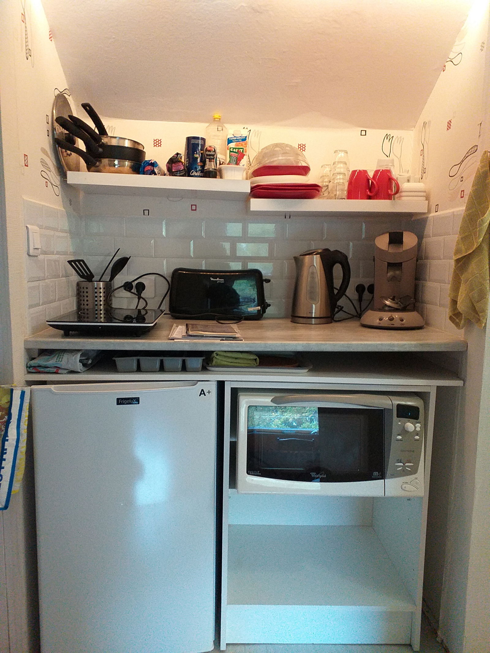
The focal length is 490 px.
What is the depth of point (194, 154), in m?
1.653
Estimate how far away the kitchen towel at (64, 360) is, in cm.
149.2
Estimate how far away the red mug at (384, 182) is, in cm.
170.2
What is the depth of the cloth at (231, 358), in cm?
151.4
